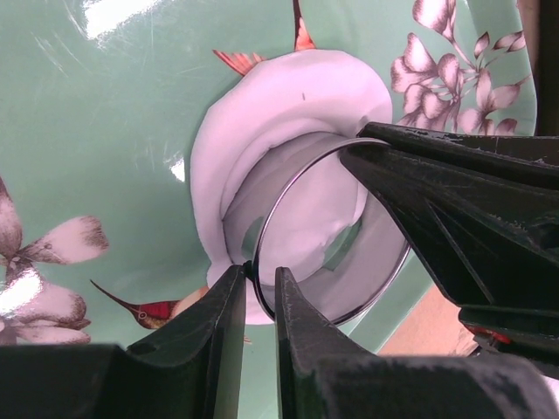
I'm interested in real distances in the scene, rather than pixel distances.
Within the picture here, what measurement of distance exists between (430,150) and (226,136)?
7.5cm

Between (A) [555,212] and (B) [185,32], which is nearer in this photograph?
(A) [555,212]

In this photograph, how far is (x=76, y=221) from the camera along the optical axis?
0.417 feet

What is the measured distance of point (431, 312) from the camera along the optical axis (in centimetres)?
28.1

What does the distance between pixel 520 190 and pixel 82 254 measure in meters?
0.14

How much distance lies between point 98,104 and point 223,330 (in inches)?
3.25

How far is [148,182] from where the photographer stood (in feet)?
0.44

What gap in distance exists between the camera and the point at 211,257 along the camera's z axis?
157mm

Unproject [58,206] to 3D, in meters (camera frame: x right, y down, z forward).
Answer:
(-0.073, -0.001, 0.123)

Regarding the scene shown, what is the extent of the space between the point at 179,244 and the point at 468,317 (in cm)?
12.0

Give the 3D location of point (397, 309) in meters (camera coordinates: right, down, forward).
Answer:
(0.077, 0.065, 0.243)

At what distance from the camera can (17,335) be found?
5.13 inches

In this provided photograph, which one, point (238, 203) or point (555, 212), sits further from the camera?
point (238, 203)

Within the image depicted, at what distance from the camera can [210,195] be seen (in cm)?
14.4

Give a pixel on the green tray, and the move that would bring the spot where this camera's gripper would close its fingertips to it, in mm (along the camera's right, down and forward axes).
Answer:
[34, 105], offset (-65, -56, -38)

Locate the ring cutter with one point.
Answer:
[249,223]

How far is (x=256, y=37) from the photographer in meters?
0.14

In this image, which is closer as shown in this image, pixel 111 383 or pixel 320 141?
pixel 111 383

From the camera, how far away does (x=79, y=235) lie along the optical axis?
0.424 ft

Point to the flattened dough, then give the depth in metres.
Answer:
[298,91], 0.145 metres
